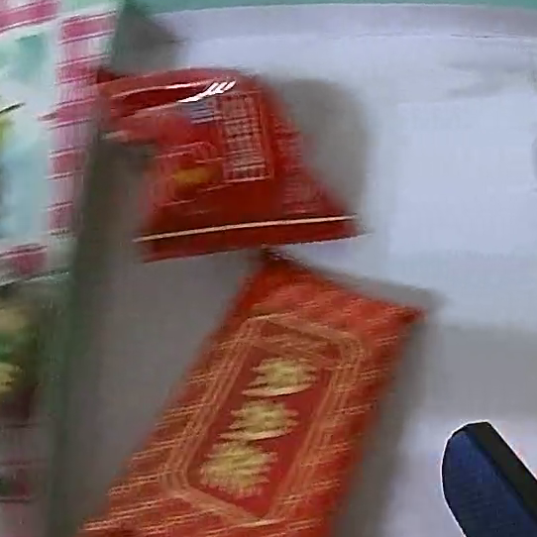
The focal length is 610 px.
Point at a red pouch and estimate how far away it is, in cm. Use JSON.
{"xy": [232, 179], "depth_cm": 17.7}
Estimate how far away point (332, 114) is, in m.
0.229
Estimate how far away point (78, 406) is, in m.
0.180
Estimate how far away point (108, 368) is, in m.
0.195
